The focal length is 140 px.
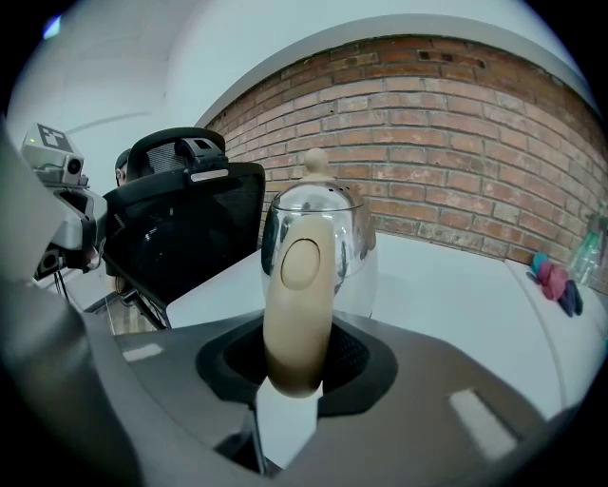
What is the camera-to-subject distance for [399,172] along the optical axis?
1.260 feet

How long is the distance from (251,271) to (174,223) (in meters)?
0.21

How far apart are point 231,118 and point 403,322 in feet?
3.98

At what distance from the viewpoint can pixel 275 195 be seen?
73.4 centimetres

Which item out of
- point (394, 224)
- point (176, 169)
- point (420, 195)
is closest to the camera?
point (176, 169)

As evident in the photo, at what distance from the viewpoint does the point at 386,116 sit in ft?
1.09

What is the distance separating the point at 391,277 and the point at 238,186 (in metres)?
0.47

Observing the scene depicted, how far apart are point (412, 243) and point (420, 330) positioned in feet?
1.07

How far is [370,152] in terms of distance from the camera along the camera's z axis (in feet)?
1.35

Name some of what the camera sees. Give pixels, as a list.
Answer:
- beige handle (296, 315)
- shiny steel kettle (318, 224)

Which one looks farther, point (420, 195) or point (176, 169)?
point (420, 195)

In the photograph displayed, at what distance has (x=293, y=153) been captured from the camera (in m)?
0.58

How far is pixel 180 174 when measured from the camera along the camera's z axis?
0.23 m

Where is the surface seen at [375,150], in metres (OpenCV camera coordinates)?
(0.246, -0.287, 0.399)

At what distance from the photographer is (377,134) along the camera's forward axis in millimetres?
374

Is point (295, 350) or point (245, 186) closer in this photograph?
point (295, 350)

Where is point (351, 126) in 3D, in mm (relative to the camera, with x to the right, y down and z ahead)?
(173, -385, 407)

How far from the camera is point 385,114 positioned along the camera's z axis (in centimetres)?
33.1
